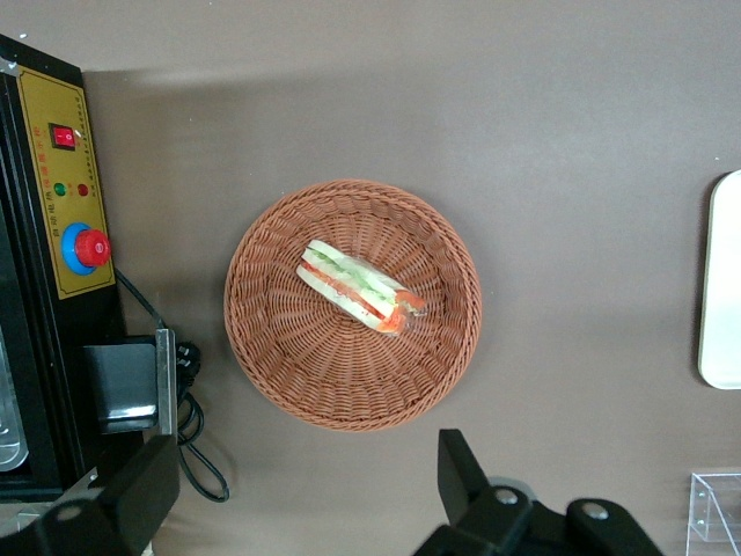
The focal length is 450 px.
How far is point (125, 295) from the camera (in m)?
0.576
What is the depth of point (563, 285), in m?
0.549
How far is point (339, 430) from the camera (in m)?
0.538
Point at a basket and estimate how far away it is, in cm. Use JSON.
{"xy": [328, 370], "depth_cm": 56.8}
